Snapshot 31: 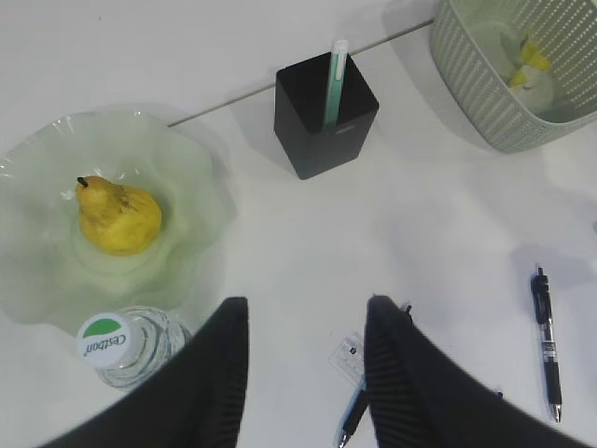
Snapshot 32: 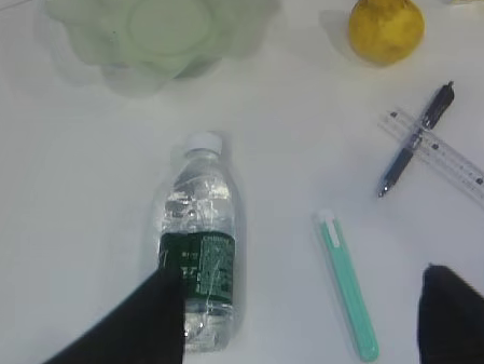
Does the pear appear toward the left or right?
right

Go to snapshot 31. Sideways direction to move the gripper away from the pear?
right

